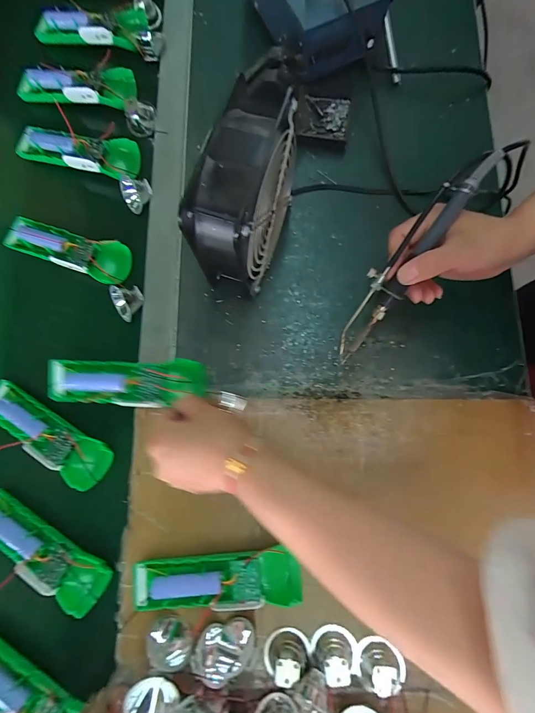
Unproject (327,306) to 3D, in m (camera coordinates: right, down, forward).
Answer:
(0.071, -0.059, 0.387)

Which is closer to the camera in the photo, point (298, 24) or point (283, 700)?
point (283, 700)

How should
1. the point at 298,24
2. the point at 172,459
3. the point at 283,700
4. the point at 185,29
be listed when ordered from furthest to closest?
the point at 185,29
the point at 298,24
the point at 283,700
the point at 172,459

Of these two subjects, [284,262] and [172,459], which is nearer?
[172,459]

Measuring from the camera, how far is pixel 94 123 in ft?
1.391

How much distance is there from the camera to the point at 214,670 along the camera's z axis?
0.977ft

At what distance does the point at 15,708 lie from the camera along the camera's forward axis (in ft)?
0.956

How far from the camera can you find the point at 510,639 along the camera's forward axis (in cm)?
15.1

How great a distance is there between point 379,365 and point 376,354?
1.4 cm

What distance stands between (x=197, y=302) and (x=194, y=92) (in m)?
0.335

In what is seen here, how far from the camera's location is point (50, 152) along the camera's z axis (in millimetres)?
382

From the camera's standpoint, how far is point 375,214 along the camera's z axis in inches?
15.76

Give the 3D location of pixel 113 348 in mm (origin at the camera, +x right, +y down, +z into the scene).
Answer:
(-218, -11, 466)

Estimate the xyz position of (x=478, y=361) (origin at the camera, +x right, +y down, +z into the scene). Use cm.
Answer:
(23.5, 0.5, 36.7)

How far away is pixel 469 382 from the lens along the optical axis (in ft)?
1.192

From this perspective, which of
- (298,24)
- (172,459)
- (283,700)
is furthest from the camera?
(298,24)

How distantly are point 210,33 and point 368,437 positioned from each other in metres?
0.524

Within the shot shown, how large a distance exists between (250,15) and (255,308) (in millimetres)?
335

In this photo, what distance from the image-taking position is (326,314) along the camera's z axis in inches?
15.15

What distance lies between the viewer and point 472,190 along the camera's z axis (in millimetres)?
267

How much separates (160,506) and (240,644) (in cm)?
14.7

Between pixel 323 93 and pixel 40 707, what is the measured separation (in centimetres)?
70.6

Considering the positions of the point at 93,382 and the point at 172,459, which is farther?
the point at 93,382
